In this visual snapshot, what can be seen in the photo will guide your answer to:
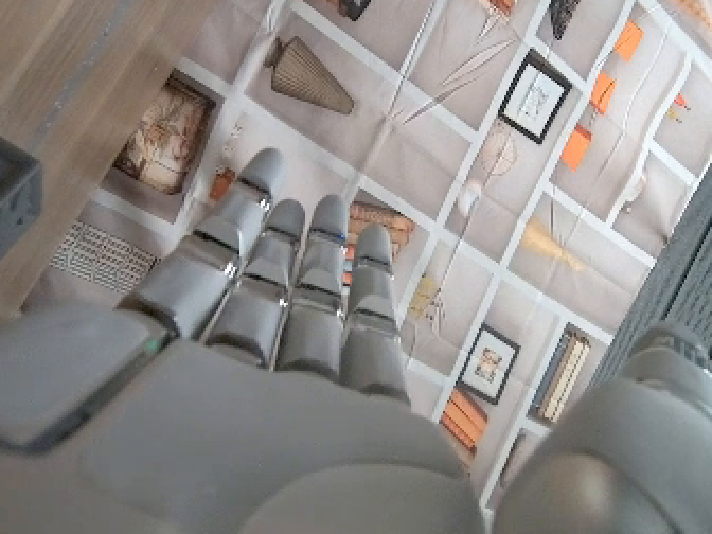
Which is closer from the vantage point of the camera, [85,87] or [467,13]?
[85,87]

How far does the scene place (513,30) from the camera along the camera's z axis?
2.413 feet

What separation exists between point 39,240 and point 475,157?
59.6 centimetres

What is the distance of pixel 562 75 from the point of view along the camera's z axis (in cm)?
76.8

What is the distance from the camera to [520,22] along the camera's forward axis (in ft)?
2.415

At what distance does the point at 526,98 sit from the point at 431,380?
45.9cm

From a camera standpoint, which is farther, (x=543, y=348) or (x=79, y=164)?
(x=543, y=348)

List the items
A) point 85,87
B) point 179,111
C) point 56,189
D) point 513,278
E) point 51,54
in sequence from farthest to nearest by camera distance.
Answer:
point 513,278, point 179,111, point 56,189, point 85,87, point 51,54

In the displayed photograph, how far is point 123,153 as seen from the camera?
0.613 metres

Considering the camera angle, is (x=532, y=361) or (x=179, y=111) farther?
(x=532, y=361)

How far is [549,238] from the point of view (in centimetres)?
81.0

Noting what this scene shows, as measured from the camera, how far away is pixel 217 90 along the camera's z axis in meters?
0.634

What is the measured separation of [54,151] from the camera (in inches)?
15.80

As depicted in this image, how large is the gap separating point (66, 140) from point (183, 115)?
0.229 metres

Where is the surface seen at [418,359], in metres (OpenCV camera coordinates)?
(0.105, 0.141, 0.779)

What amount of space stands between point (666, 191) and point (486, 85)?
0.418 m

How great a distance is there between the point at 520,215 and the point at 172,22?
1.886 feet

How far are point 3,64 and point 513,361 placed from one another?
78.3 centimetres

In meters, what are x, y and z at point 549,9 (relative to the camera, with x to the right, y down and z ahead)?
(0.316, -0.386, 0.746)

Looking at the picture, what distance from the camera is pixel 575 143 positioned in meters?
0.795

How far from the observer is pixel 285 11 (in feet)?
2.124

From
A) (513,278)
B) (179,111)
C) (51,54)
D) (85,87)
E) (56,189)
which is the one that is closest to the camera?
(51,54)

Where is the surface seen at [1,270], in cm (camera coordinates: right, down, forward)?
(-33.0, 0.3, 45.2)
